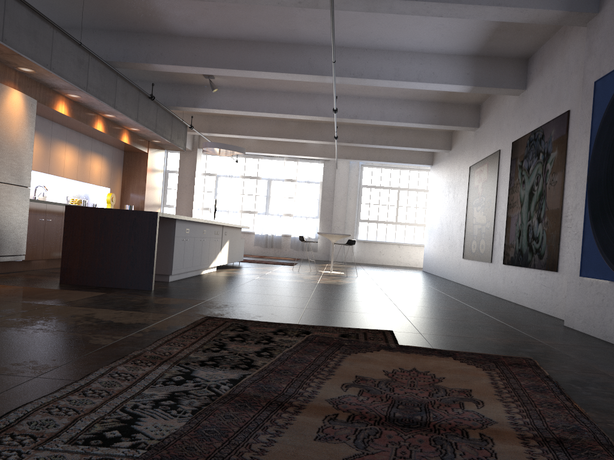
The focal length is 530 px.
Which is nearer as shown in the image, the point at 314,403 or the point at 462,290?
the point at 314,403

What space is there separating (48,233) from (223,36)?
416 cm

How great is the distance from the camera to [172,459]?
5.55 feet

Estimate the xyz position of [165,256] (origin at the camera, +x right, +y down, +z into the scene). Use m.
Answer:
(-2.34, 0.21, 7.57)

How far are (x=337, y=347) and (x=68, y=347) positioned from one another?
1.72 m

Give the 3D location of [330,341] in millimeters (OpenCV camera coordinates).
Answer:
(9, 738, 3931)

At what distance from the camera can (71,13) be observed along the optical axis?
8188mm

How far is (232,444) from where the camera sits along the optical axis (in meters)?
1.88

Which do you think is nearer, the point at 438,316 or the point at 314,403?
the point at 314,403

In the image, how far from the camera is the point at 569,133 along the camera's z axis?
6.87 metres

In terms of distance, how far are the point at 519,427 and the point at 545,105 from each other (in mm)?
6595

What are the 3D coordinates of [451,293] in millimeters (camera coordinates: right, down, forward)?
(2154, 914, 9401)

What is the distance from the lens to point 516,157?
889cm

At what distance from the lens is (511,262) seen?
8761 mm

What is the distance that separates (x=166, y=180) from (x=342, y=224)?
6.93 metres

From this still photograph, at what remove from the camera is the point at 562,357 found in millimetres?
4116

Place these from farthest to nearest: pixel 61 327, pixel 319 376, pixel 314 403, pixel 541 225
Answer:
pixel 541 225, pixel 61 327, pixel 319 376, pixel 314 403

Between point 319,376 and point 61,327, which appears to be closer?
point 319,376

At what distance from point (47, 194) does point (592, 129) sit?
342 inches

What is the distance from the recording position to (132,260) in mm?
6458

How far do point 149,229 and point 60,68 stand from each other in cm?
277

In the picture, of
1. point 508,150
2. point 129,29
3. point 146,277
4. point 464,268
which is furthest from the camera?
point 464,268

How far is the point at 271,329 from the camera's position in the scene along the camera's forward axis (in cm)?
426
